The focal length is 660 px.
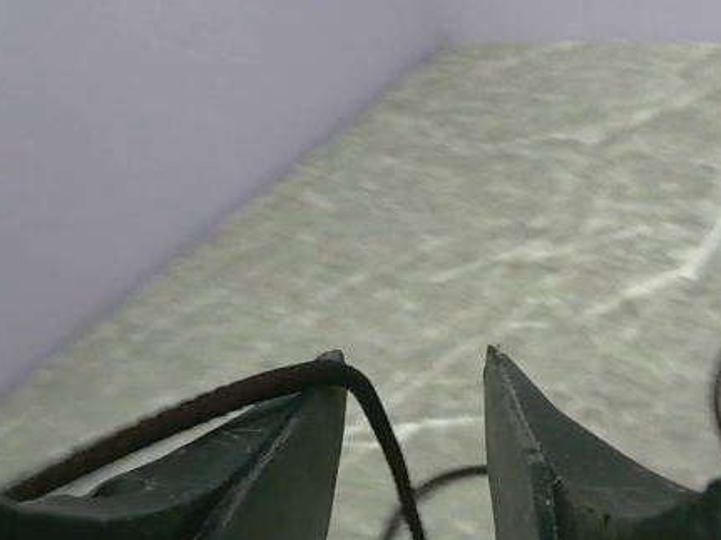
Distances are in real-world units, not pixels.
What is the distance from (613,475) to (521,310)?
346 mm

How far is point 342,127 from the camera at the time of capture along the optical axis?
2.550 ft

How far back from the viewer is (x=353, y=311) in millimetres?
493

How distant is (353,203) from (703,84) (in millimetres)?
318

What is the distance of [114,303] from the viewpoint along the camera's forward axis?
681 millimetres

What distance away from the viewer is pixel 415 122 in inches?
27.37

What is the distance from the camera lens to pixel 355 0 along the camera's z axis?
0.76 metres

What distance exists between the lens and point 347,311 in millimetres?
497

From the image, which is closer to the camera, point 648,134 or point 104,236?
point 648,134

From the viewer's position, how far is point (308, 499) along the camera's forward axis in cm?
10.9

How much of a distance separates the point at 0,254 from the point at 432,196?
38.7cm

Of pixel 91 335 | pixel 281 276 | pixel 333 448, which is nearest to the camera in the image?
pixel 333 448

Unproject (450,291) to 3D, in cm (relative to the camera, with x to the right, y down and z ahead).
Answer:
(6.4, 1.5, 45.9)

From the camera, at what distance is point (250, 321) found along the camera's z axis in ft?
1.79

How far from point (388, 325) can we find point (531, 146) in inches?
8.50

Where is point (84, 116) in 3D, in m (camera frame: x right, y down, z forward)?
(-0.249, -0.139, 0.629)

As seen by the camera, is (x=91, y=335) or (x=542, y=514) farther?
(x=91, y=335)
